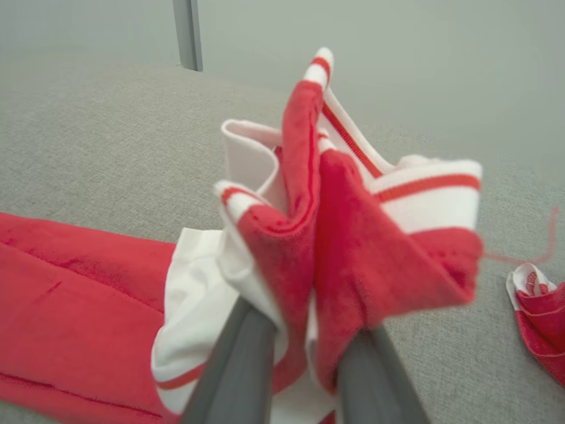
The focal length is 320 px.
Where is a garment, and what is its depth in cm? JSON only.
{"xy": [23, 297], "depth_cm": 17.4}
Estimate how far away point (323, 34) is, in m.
0.65
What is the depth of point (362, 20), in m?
0.60
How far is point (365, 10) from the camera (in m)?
0.59
